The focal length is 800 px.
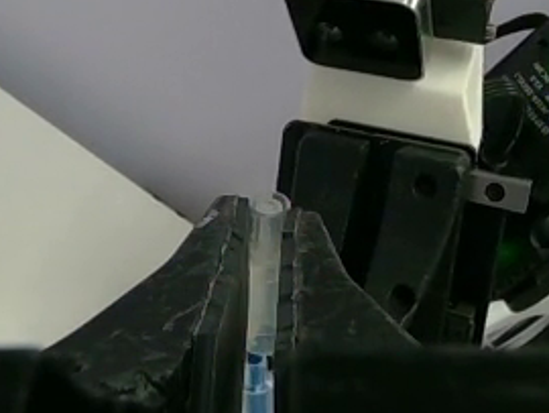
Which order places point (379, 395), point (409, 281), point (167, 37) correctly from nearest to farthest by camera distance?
point (379, 395) → point (409, 281) → point (167, 37)

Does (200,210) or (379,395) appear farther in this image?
(200,210)

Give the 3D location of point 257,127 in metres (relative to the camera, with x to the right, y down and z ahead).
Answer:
(-0.017, -0.078, 0.773)

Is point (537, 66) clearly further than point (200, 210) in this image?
No

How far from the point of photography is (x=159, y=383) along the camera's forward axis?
0.069 meters

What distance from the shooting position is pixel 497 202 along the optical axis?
0.248 metres

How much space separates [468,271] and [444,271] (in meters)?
0.026

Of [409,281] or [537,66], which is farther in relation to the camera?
[537,66]

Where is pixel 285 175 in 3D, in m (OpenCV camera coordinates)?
(0.004, -0.010, 0.254)

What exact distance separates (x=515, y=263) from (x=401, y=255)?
0.444 feet

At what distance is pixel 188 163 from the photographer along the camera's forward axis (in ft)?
2.632

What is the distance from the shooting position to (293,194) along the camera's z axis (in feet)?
0.817

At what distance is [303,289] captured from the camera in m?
0.101

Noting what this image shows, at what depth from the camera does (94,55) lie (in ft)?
2.459

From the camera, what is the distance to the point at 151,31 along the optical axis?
2.395 ft

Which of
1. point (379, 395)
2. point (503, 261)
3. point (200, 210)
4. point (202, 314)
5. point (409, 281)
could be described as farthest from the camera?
point (200, 210)

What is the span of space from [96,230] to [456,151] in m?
0.493

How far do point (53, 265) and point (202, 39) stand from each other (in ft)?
0.802

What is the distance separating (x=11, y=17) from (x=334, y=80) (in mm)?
559

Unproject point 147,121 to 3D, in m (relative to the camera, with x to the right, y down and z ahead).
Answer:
(-0.124, -0.084, 0.780)

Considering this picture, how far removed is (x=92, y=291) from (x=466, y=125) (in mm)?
453

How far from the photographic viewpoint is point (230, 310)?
9.9 centimetres

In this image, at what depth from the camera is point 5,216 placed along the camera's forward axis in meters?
0.635
